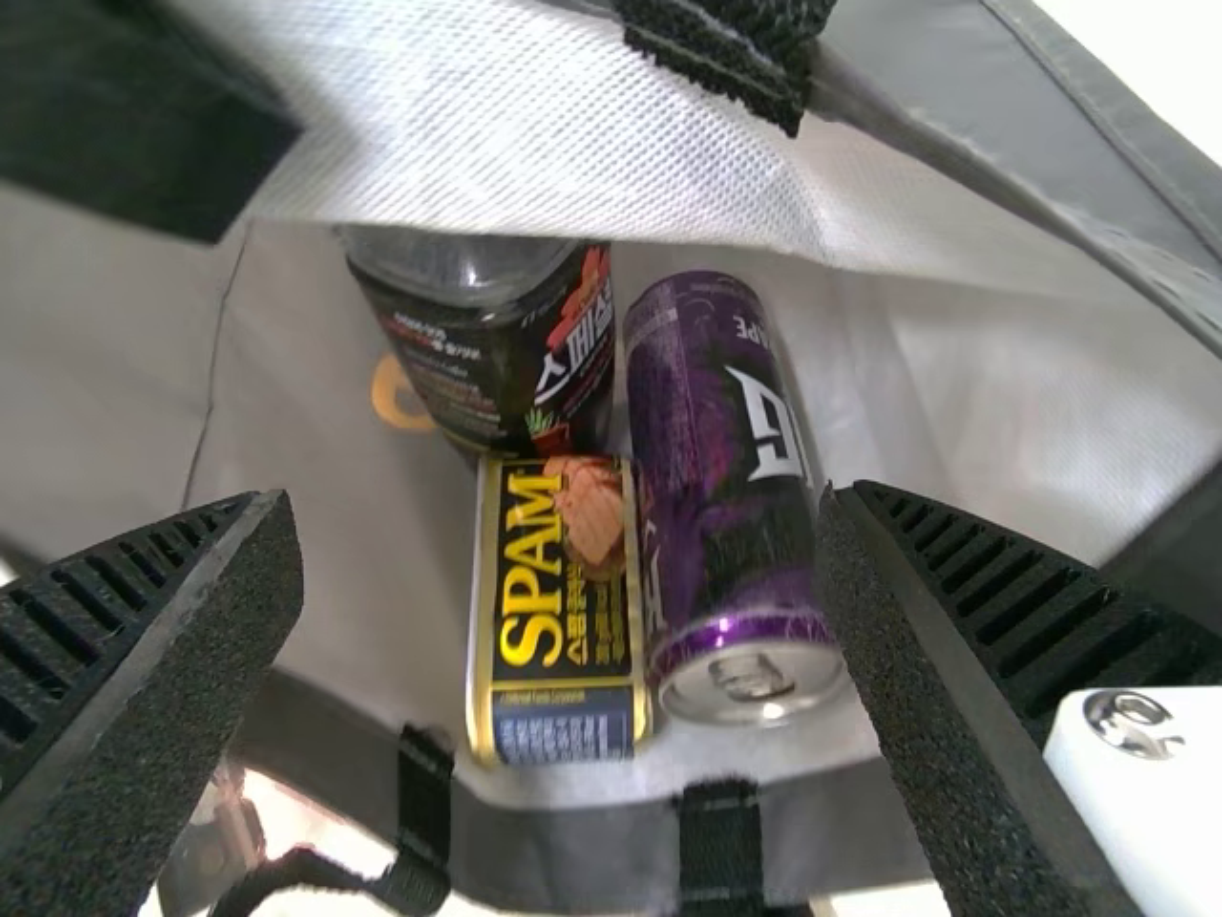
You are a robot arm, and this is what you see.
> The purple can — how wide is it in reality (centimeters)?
5.2 cm
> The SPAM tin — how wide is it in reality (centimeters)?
4.9 cm
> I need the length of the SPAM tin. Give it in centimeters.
9.2 cm
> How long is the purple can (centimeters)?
15.6 cm
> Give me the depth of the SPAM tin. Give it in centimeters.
20.8 cm
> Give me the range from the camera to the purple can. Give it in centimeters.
19.4 cm
